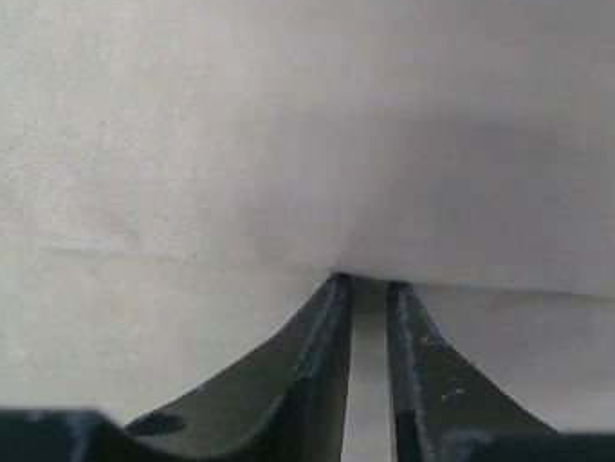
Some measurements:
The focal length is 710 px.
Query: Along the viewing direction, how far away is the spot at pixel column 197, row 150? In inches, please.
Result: roughly 5.5 in
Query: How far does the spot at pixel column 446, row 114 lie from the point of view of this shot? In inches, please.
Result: roughly 5.3 in
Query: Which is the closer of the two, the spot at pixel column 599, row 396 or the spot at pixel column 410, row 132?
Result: the spot at pixel column 410, row 132
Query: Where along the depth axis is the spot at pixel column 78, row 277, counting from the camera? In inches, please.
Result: roughly 6.1 in
